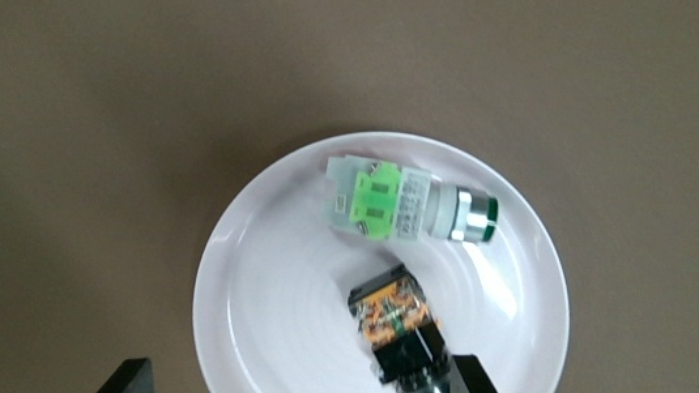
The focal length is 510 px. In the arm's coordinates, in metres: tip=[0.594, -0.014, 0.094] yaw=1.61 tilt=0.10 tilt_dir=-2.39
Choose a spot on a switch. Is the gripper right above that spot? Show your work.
Switch: at (399, 334)
Going straight down, the gripper lands at: (324, 289)
Gap right in the image ≈ 0.036 m
Gap up in the image ≈ -0.016 m
Image right, in the arm's axes = (cos(yaw), sin(yaw)) = (cos(1.61), sin(1.61)) = (-0.039, 0.999)
Image up, in the arm's axes = (-sin(yaw), cos(yaw)) = (-0.999, -0.039)
Move = gap right × image right + gap up × image up = 0.036 × (-0.039, 0.999) + (-0.016) × (-0.999, -0.039) = (0.015, 0.037) m
Target = tip + move = (0.594, -0.014) + (0.015, 0.037) = (0.609, 0.023) m
Distance to move = √(0.015² + 0.037²) = 0.040 m
Lined up (within 0.02 m)? 0.040 ≥ 0.02, so no
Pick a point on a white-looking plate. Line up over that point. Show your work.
White-looking plate: at (280, 311)
Going straight down, the gripper lands at: (324, 289)
Gap right in the image ≈ -0.023 m
Gap up in the image ≈ -0.012 m
Image right, in the arm's axes = (cos(yaw), sin(yaw)) = (cos(1.61), sin(1.61)) = (-0.039, 0.999)
Image up, in the arm's axes = (-sin(yaw), cos(yaw)) = (-0.999, -0.039)
Move = gap right × image right + gap up × image up = -0.023 × (-0.039, 0.999) + (-0.012) × (-0.999, -0.039) = (0.013, -0.023) m
Target = tip + move = (0.594, -0.014) + (0.013, -0.023) = (0.607, -0.037) m
Distance to move = √(0.013² + (-0.023)²) = 0.026 m
Lined up before the move (within 0.02 m)? 0.026 ≥ 0.02, so no
